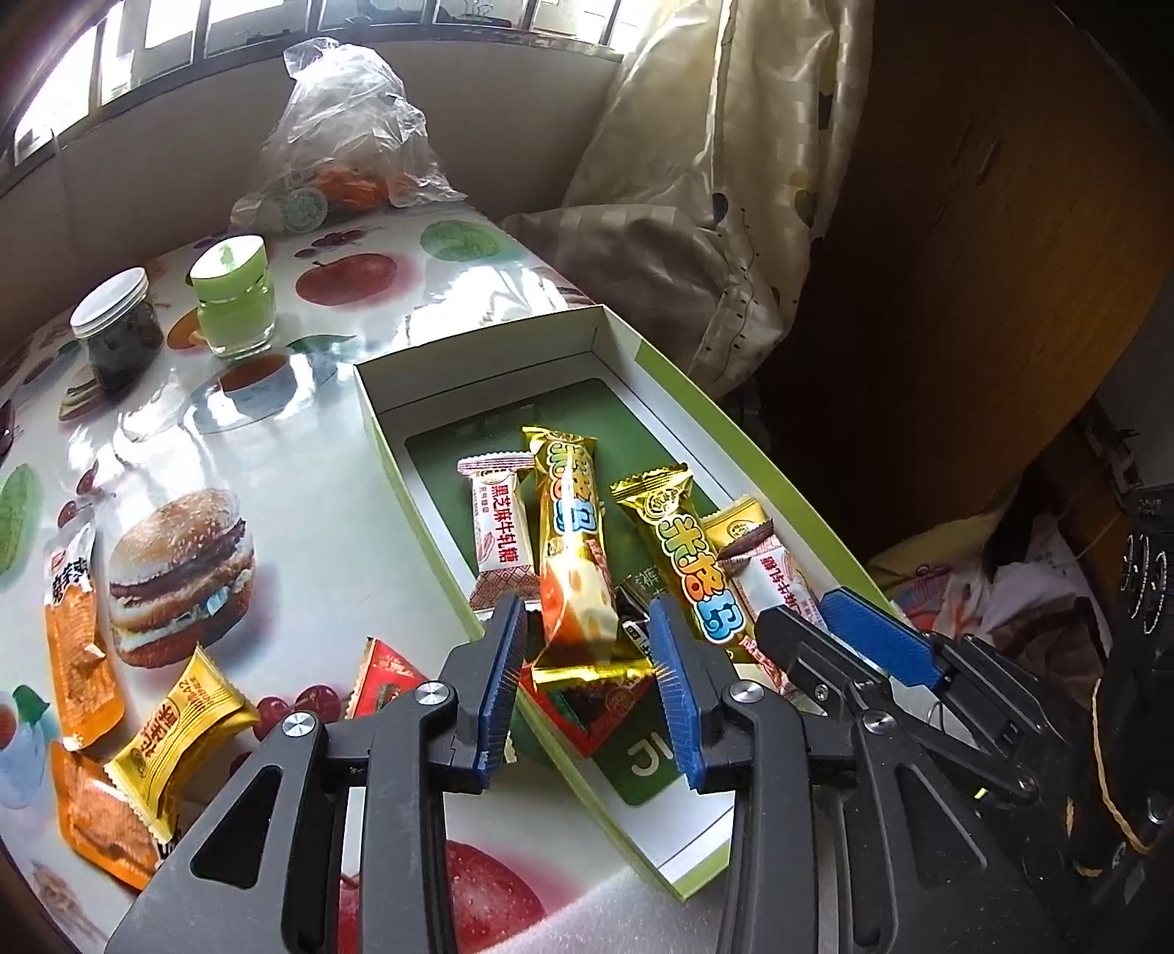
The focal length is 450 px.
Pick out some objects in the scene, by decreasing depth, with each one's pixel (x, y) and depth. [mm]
- orange snack packet: [345, 186], 312 mm
- green cardboard box: [429, 406], 218 mm
- yellow candy wrapper: [730, 523], 199 mm
- green glass jar: [232, 282], 179 mm
- white candy wrapper: [505, 557], 161 mm
- red snack packet: [384, 674], 138 mm
- red snack packet: [587, 715], 138 mm

